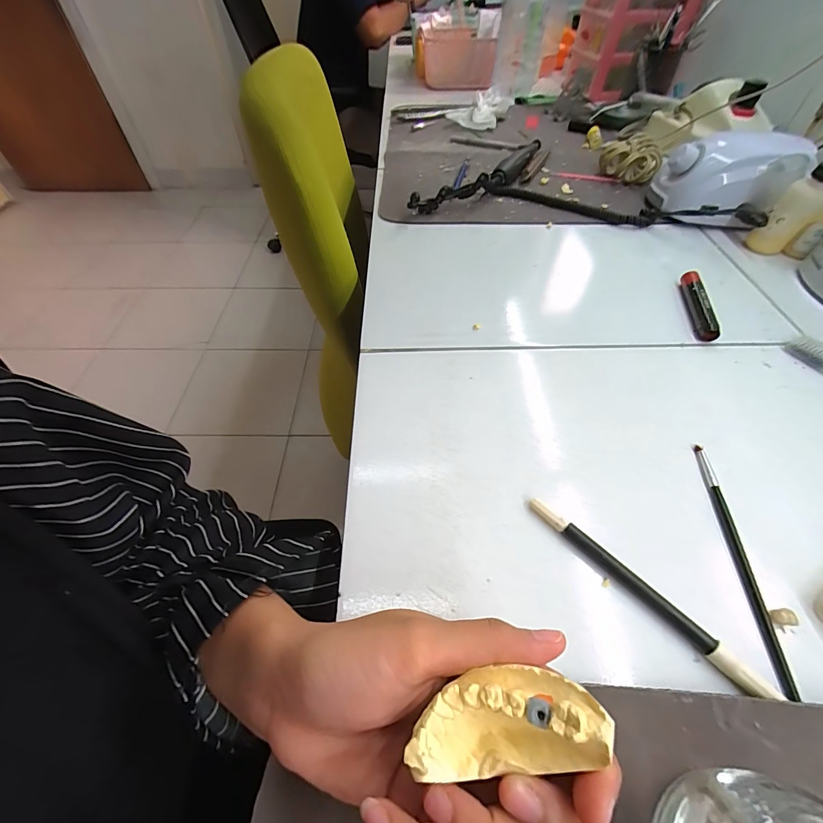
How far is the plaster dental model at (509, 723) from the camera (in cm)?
12.7
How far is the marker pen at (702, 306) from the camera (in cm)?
35.7
